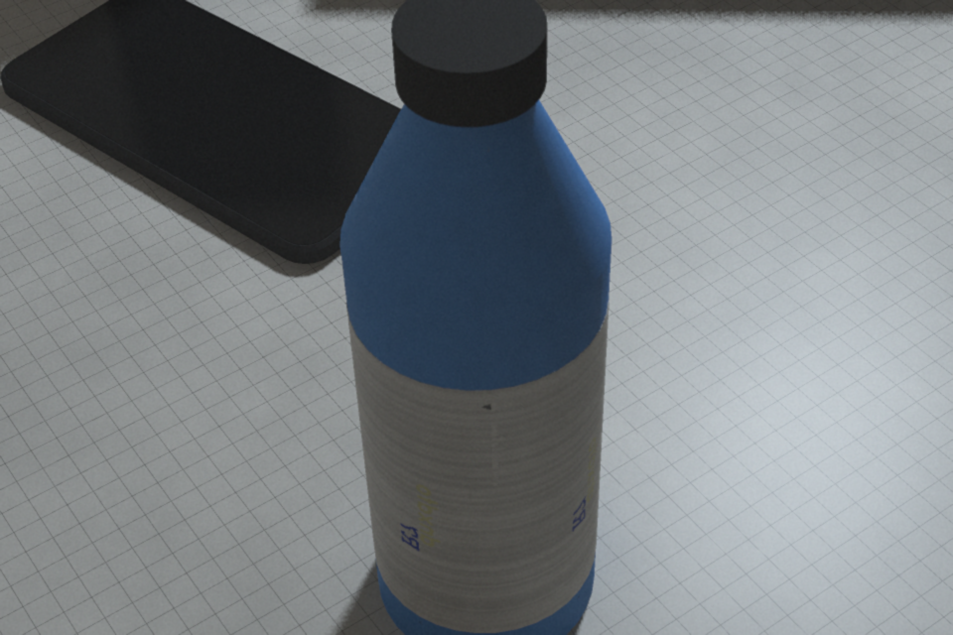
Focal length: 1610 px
The camera depth at the phone at 210,117 is 564 mm.
The camera is separated from the bottle at 478,332 by 328 mm.
Of the pair point 509,438 and point 614,234, the one farther out is point 614,234.
Depth comparison of point 382,133 and point 460,241: the farther is point 382,133.
Of point 582,309 and point 340,198, the more remote from the camera is point 340,198.
